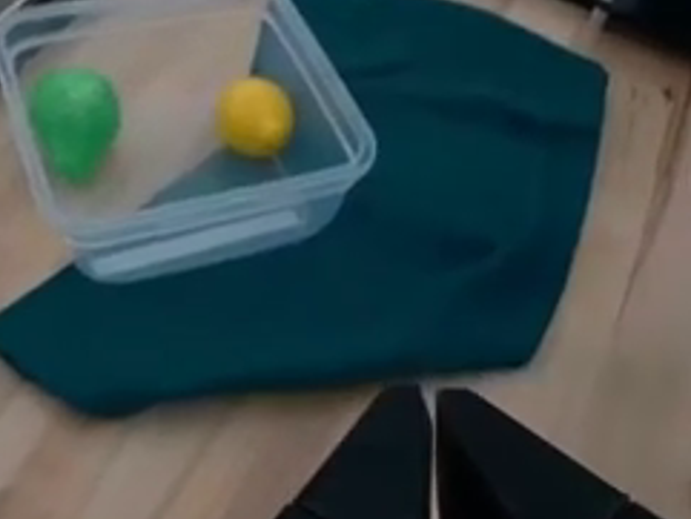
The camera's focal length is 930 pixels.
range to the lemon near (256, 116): 528mm
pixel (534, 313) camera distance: 515mm
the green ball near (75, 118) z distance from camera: 505mm
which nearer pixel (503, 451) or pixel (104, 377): pixel (503, 451)
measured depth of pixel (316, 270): 509mm
